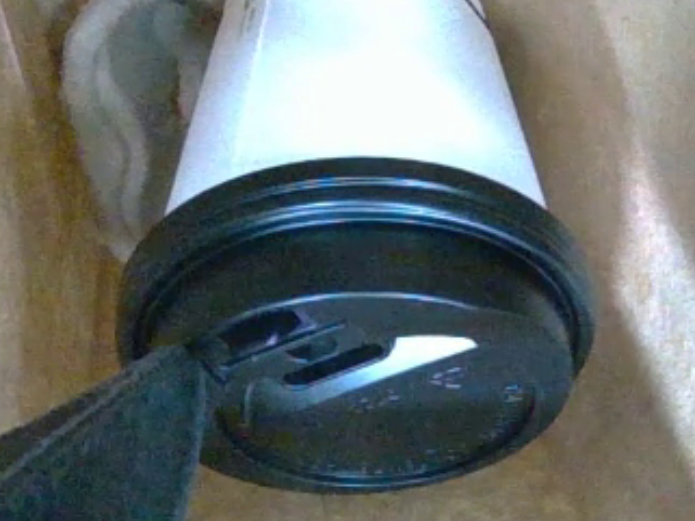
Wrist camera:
Tell me the width of the round black lid in the real world.
Options: 7.9 cm | 11.7 cm
7.9 cm
how far away is the round black lid from the camera in this shot
Options: 14.2 cm | 7.3 cm | 3.8 cm
14.2 cm
